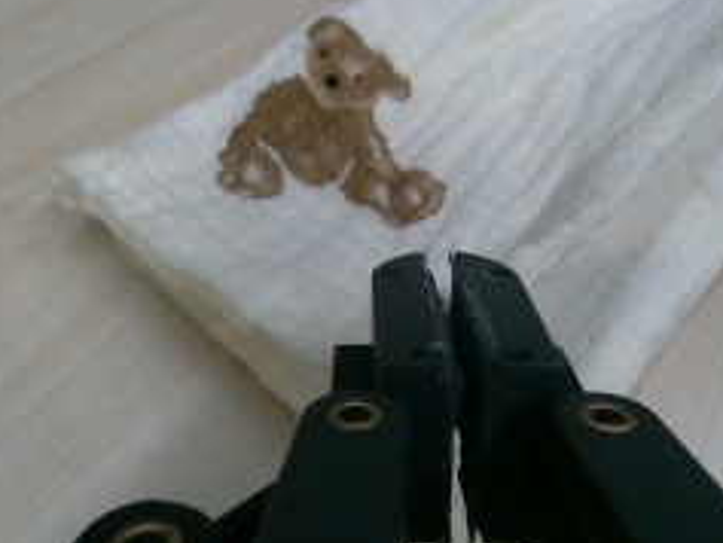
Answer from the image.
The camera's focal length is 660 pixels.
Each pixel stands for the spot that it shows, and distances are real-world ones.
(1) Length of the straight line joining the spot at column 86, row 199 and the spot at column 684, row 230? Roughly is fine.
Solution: My estimate is 7in.
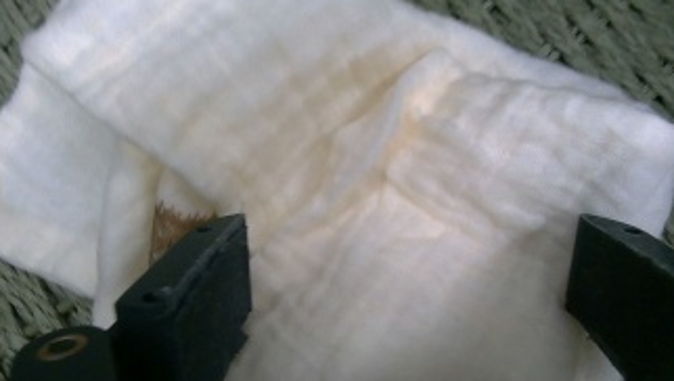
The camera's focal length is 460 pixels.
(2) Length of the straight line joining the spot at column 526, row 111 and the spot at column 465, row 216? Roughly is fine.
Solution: My estimate is 1in.
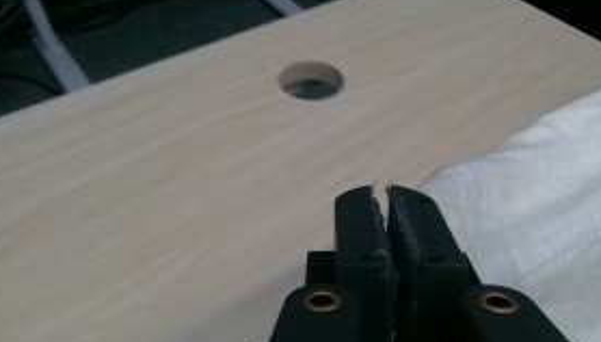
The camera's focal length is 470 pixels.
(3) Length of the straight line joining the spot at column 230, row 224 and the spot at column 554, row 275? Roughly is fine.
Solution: My estimate is 7in.
